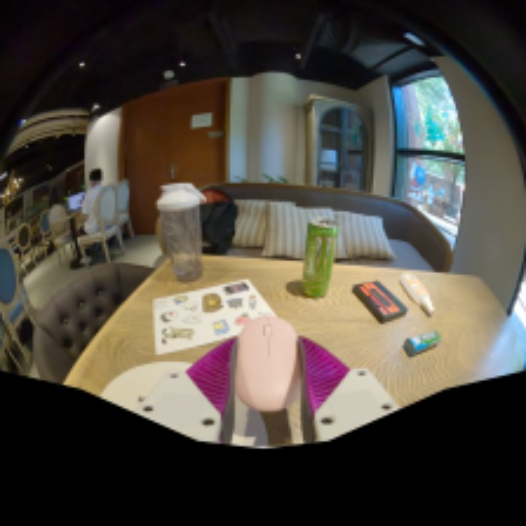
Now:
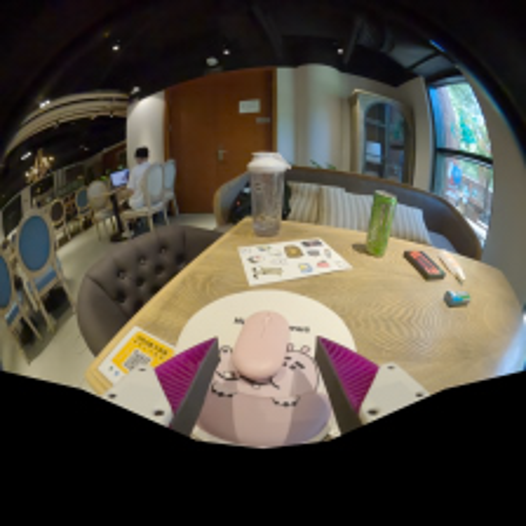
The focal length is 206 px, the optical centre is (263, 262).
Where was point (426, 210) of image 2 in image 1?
[386, 216]
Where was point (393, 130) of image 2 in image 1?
[350, 135]
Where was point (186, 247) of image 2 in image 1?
[122, 287]
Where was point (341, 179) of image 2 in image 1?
[291, 193]
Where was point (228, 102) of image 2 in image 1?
[182, 116]
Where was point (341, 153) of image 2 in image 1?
[295, 164]
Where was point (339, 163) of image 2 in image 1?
[292, 173]
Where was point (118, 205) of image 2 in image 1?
[76, 230]
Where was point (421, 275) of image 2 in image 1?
[374, 317]
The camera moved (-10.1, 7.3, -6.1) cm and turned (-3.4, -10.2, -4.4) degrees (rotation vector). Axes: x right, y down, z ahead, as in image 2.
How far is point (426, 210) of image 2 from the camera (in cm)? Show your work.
Match in image 1: (386, 216)
Lens distortion: too large to triangulate
Depth by eye ≈ 113.7 cm
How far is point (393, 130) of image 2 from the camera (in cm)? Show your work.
Match in image 1: (350, 135)
Lens distortion: too large to triangulate
Depth by eye ≈ 175.3 cm
